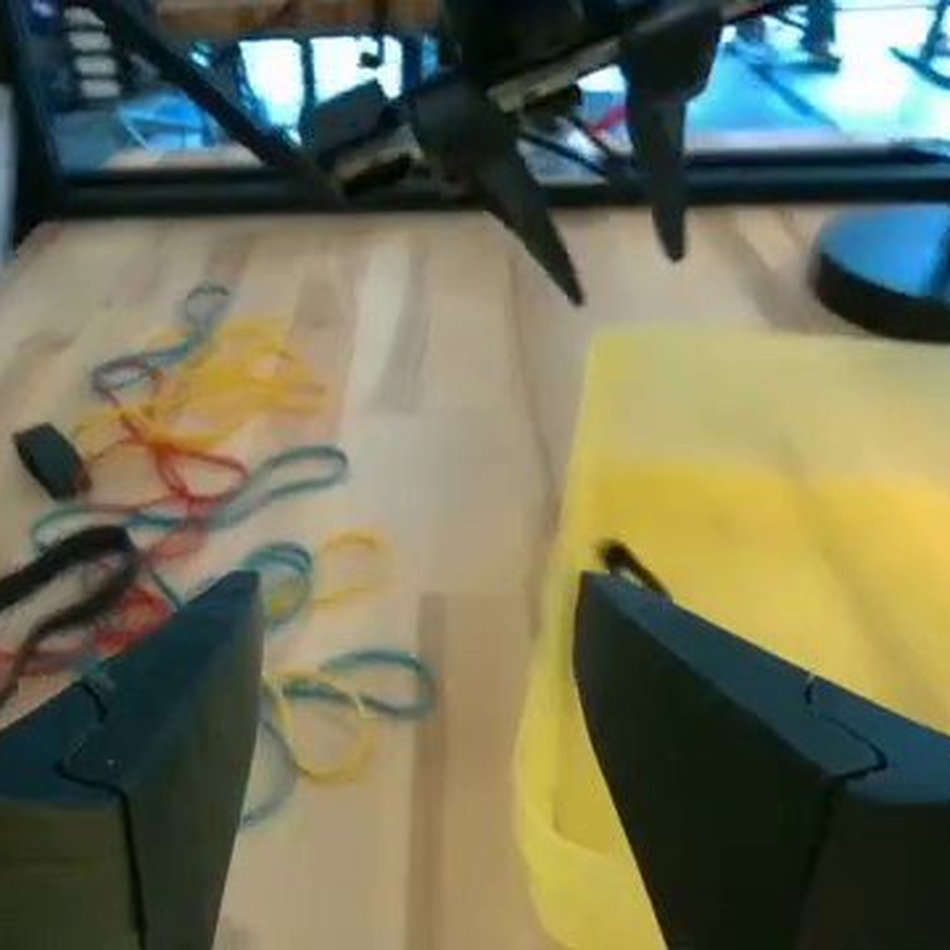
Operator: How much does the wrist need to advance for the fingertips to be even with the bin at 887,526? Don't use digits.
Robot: Nine inches.
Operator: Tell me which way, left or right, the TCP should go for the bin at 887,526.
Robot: Right.
